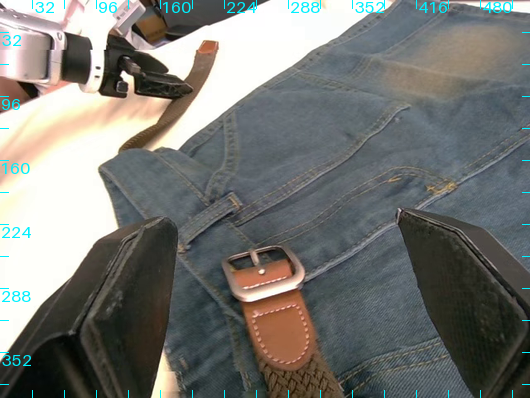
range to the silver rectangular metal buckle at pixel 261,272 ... 199 mm.
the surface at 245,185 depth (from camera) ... 273 mm.
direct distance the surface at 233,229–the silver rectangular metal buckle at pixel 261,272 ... 52 mm.
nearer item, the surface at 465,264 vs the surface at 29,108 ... The surface at 465,264.
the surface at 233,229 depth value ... 241 mm.
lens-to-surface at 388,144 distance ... 265 mm.
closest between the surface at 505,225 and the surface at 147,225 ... The surface at 147,225.
